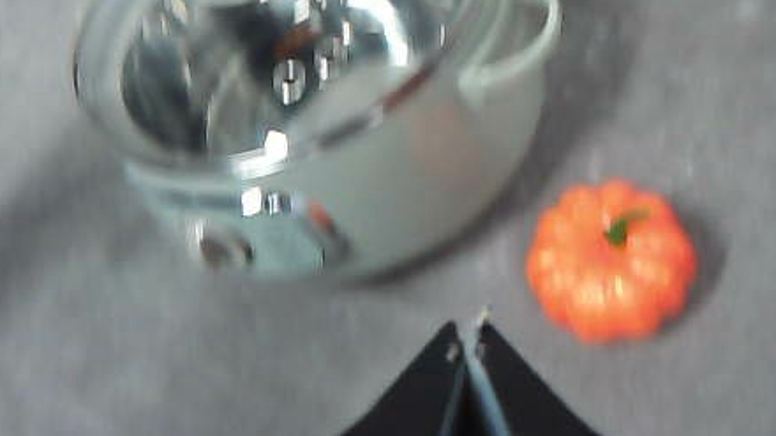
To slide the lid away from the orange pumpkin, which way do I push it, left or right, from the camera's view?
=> Left.
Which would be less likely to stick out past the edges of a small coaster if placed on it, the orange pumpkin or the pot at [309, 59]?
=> The orange pumpkin.
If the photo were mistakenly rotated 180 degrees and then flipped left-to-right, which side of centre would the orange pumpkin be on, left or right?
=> Right.
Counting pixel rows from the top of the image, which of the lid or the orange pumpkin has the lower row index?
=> The lid.
